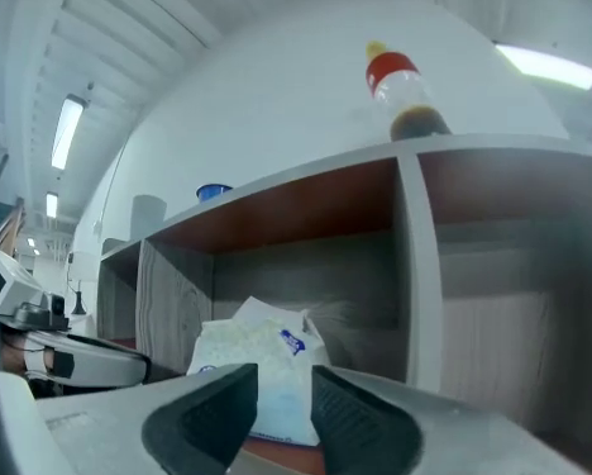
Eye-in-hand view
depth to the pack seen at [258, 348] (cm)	14
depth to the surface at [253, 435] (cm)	10
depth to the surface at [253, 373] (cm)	9
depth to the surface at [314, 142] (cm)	31
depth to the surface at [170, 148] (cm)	61
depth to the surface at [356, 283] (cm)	22
